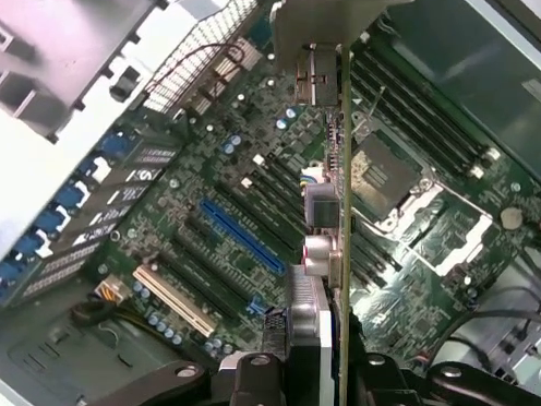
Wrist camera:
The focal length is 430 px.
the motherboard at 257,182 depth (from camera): 373 millimetres
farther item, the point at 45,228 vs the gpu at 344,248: the point at 45,228
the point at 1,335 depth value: 273 millimetres
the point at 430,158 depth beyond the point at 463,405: 275 millimetres
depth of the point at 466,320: 368 millimetres
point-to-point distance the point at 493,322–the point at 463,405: 344 millimetres
